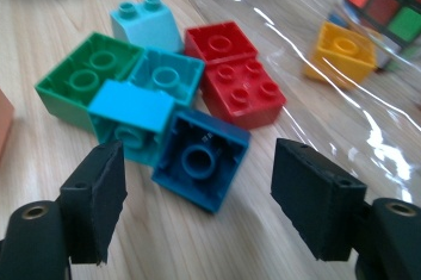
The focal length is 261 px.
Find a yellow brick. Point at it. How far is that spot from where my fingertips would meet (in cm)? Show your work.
Where the fingertips would meet: pixel (197, 153), depth ≈ 11.2 cm
Yellow brick: pixel (342, 54), depth ≈ 14.8 cm
Forward = object depth − fingertip depth = 14.8 − 11.2 = 3.6 cm
Right of the fingertips ≈ 8.6 cm
Down from the fingertips ≈ -5.5 cm
Straight-line distance = √(forward² + right² + down²) = √(3.6² + 8.6² + (-5.5)²) = 10.8 cm
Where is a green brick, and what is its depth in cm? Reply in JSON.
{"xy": [81, 76], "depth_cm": 12.6}
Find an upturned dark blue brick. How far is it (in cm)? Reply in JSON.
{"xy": [200, 156], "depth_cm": 11.0}
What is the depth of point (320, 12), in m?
0.20
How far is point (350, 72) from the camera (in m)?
0.15
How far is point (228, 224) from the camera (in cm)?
11.1
